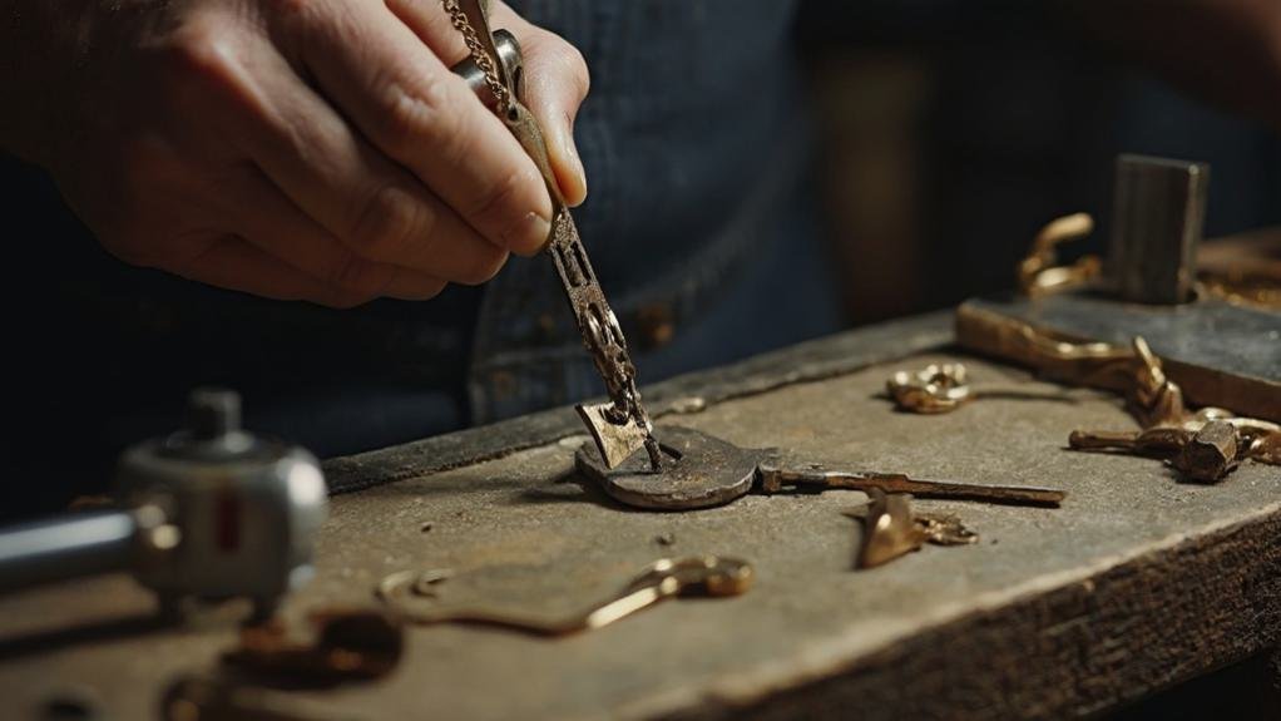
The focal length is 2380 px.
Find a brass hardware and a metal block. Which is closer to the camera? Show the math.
Brass hardware: at (593, 617), depth ≈ 49.0 cm
Metal block: at (1157, 228), depth ≈ 70.4 cm
Comparison: 49.0 < 70.4
Answer: brass hardware
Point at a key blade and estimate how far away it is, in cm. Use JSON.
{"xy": [900, 484], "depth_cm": 56.7}
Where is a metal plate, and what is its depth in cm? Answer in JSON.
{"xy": [677, 478], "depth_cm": 56.4}
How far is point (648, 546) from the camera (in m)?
0.534
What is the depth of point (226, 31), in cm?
52.1
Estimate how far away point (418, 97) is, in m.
0.519
